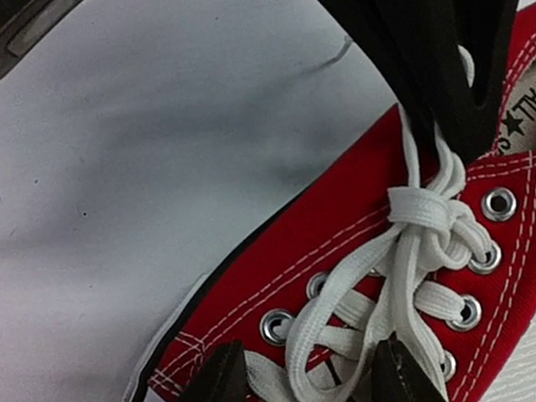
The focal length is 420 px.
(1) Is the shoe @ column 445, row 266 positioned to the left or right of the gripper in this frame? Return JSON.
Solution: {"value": "right"}
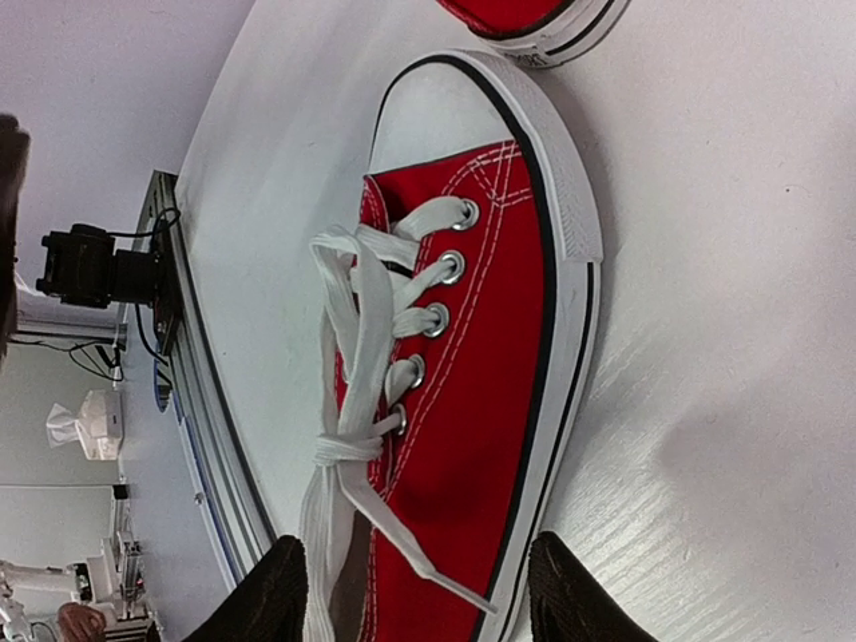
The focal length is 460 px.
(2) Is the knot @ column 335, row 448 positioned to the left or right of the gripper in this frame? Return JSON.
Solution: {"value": "left"}
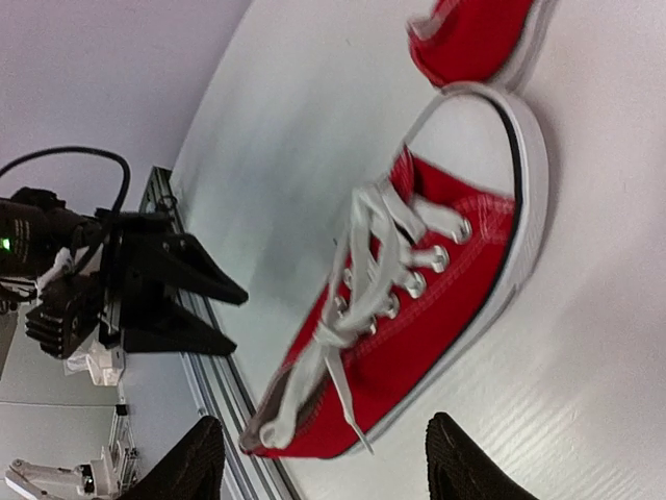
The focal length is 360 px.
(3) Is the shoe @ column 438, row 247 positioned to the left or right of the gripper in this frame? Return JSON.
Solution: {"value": "right"}
